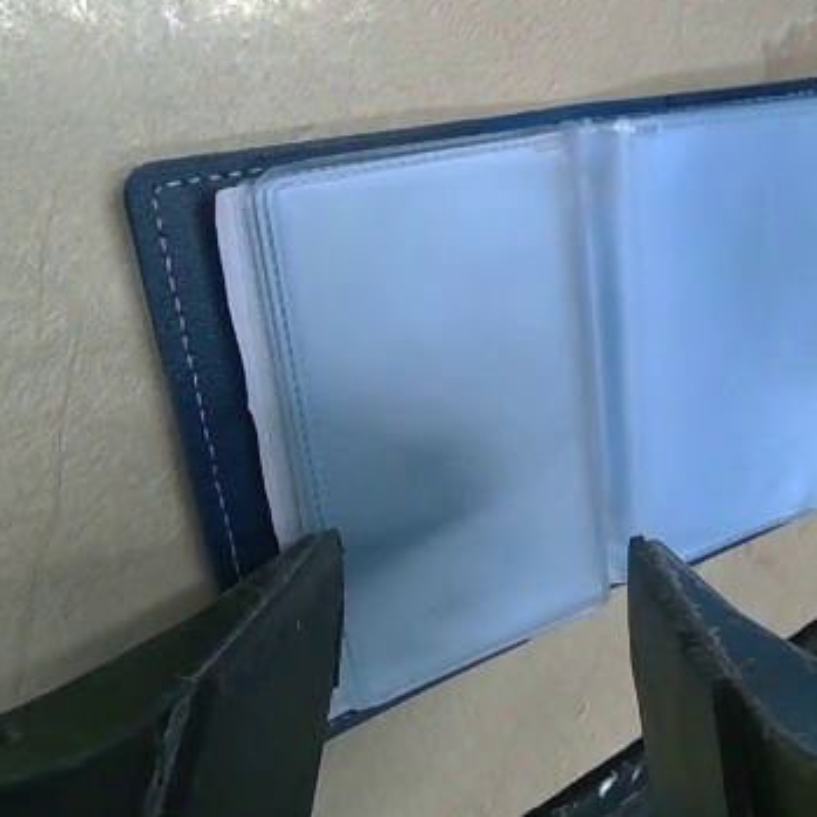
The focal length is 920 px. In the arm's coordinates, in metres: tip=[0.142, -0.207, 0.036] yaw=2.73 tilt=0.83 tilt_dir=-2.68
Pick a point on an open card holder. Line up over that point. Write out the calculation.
Open card holder: pixel (541, 373)
Where the gripper would land: (430, 522)
Error right in the picture: about 0.023 m
Error up in the picture: about 0.024 m
Picture right, in the arm's axes = (cos(yaw), sin(yaw)) = (cos(2.73), sin(2.73)) = (-0.916, 0.400)
Picture up, in the arm's axes = (-sin(yaw), cos(yaw)) = (-0.400, -0.916)
Move = error right * picture right + error up * picture up = 0.023 * (-0.916, 0.400) + 0.024 * (-0.400, -0.916) = (-0.031, -0.013) m
New position = tip + move = (0.142, -0.207) + (-0.031, -0.013) = (0.111, -0.220) m
Distance to move = sqrt((-0.031)^2 + (-0.013)^2) = 0.034 m
Lined up before the move (within 0.02 m)? 0.034 >= 0.02, so no
